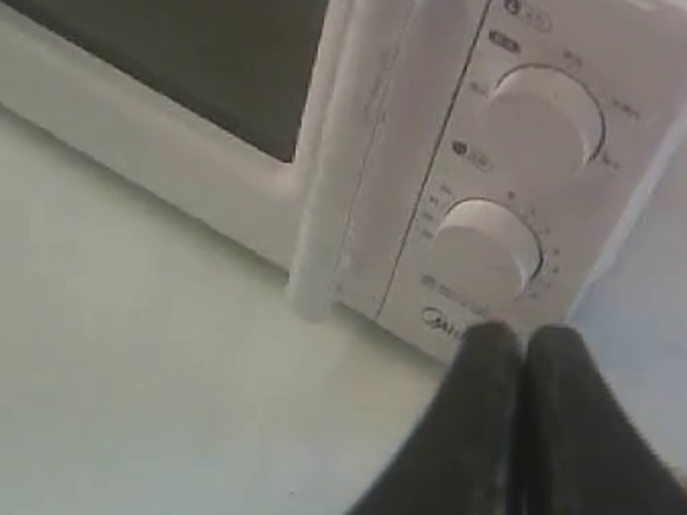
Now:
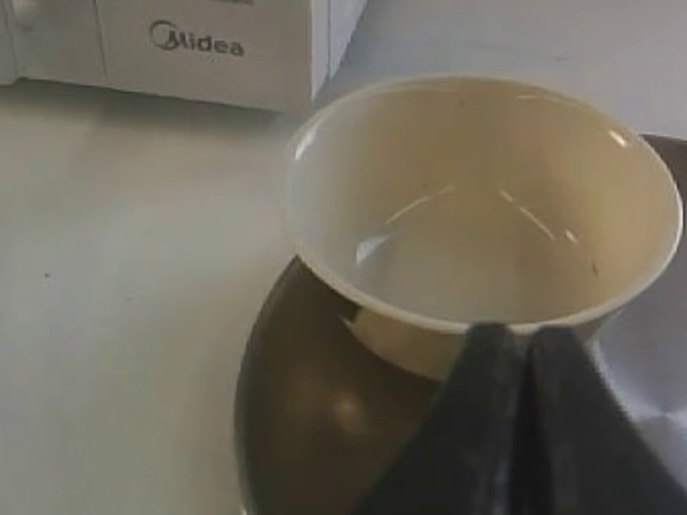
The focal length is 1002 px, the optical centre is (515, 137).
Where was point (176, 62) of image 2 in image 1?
[432, 332]
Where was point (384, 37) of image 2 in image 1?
[594, 311]
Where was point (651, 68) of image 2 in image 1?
out of view
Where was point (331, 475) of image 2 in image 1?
out of view
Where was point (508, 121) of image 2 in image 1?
out of view
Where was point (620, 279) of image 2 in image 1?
out of view
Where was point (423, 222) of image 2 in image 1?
out of view
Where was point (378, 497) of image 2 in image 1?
on the gripper
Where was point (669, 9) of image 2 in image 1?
out of view
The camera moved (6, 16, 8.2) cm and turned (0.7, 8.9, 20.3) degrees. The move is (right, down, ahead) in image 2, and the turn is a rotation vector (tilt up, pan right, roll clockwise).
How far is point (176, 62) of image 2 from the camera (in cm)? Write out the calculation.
In image 1: (432, 332)
Lens distortion: small
With the camera's turn undone = (432, 332) rotated by (-0.7, -8.9, -20.3) degrees = (353, 393)
Parallax in y = 393 - 62 = 331 px
Pixels from centre = 393 - 137 = 256 px
Depth = (focal length · move down - pixels from centre · move ahead) / parallax = (1002 · 16 - 256 · 8.2) / 331 = (16032 - 2099.2) / 331 = 13932.8 / 331 = 42.1 cm
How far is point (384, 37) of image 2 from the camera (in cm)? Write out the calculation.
In image 1: (594, 311)
Lens distortion: small
With the camera's turn undone = (594, 311) rotated by (-0.7, -8.9, -20.3) degrees = (499, 312)
Parallax in y = 312 - 37 = 275 px
Pixels from centre = 312 - 137 = 175 px
Depth = (focal length · move down - pixels from centre · move ahead) / parallax = (1002 · 16 - 175 · 8.2) / 275 = (16032 - 1435) / 275 = 14597 / 275 = 53.1 cm
